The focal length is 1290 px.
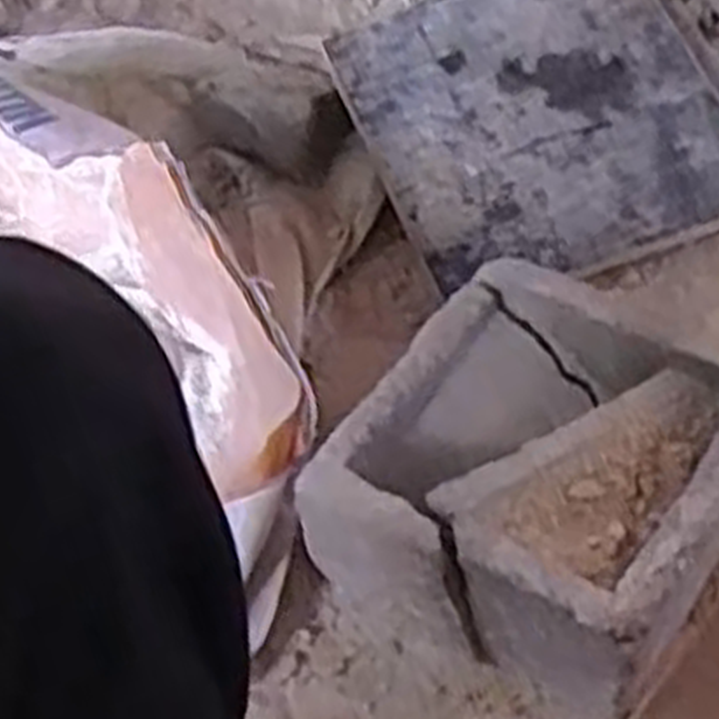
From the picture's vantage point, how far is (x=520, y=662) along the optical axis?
28.39 inches

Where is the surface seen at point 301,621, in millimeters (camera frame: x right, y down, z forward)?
(-33, 150, 758)

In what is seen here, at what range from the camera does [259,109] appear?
0.932m

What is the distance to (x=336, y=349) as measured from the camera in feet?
2.838

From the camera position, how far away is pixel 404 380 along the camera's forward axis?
2.420 ft

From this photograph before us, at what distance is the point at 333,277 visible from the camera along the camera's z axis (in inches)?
35.15

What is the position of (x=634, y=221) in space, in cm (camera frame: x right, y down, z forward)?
(18.9, -9.5, 88.1)

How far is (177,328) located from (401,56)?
26.0 centimetres

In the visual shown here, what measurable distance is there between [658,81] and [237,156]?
32.1cm

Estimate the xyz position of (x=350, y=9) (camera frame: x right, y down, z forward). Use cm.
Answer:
(-0.7, -29.5, 107.0)

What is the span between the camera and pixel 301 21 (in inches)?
41.80

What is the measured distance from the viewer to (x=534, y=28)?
941 millimetres

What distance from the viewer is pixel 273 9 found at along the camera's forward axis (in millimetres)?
1073

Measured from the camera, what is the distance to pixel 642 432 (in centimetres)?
70.3

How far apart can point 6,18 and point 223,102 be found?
1.051 ft

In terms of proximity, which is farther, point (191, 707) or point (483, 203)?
point (483, 203)

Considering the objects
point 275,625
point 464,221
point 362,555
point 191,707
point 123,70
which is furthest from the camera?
point 123,70

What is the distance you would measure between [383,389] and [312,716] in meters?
0.181

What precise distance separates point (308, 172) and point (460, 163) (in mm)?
131

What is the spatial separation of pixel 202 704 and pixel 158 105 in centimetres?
78.1

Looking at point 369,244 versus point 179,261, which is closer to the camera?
point 179,261

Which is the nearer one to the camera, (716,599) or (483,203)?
(716,599)

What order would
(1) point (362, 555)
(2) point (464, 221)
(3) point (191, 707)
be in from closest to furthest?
1. (3) point (191, 707)
2. (1) point (362, 555)
3. (2) point (464, 221)
